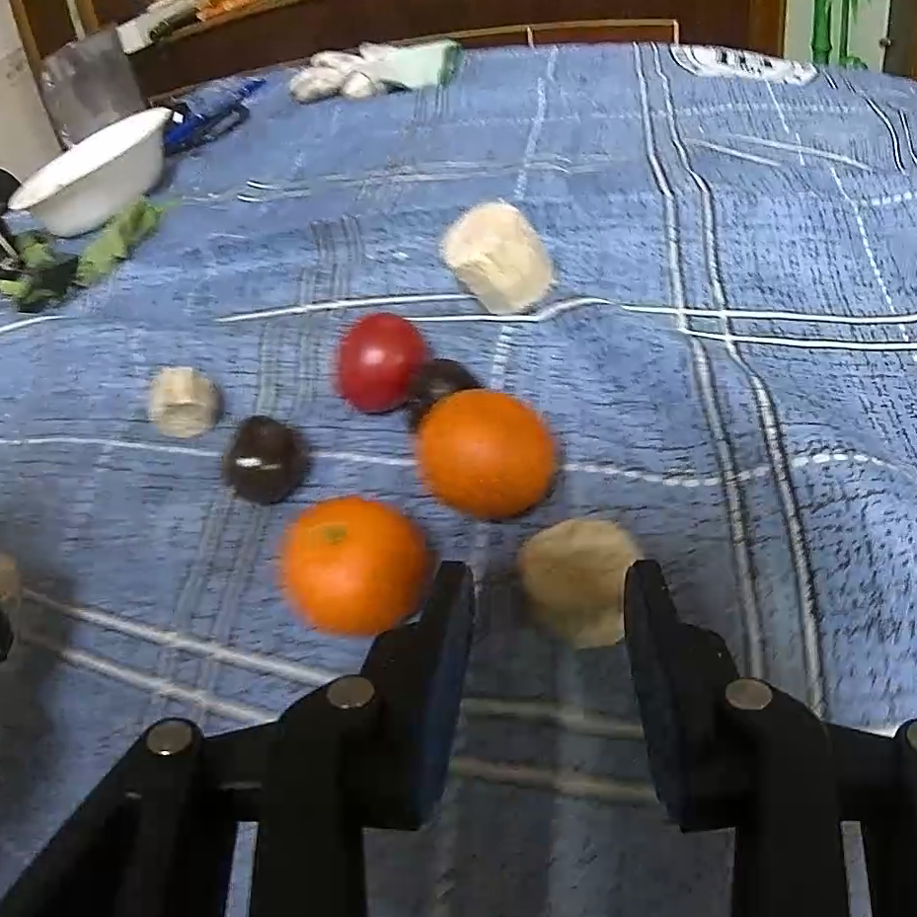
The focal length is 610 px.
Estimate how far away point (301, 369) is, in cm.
20.9
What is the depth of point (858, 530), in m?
0.132
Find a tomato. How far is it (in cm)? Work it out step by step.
Pixel: (384, 349)
Edge pixels: (353, 405), (402, 318)
Size in the image = sqrt((402 - 353)**2 + (405 - 318)**2) = 100 px
Physical size ~ 3.1 cm
Distance from the camera = focal length * physical size / size in the image = 610 * 3.1 / 100 = 18.9 cm
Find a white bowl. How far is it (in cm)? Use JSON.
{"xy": [115, 166], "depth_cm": 32.0}
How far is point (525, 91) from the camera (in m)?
0.385
